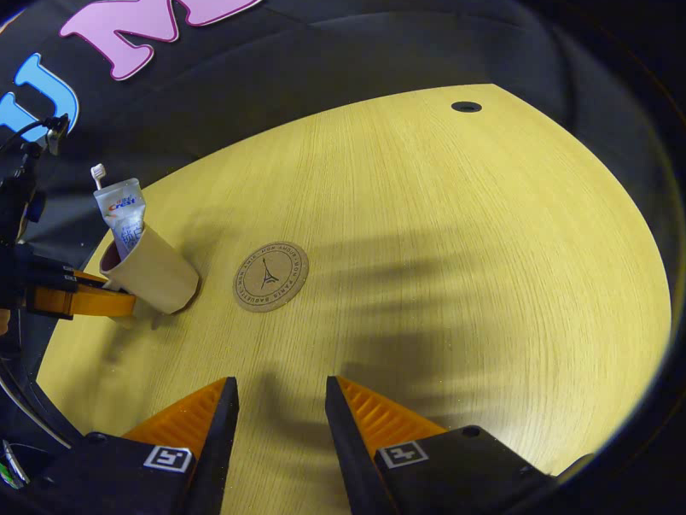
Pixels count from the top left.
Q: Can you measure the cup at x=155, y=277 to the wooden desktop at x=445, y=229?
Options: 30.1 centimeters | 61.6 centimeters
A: 30.1 centimeters
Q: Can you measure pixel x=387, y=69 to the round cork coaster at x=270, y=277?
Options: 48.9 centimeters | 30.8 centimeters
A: 48.9 centimeters
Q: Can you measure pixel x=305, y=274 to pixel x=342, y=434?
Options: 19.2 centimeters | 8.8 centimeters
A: 19.2 centimeters
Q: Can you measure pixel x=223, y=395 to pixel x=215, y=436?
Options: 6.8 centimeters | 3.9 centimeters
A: 3.9 centimeters
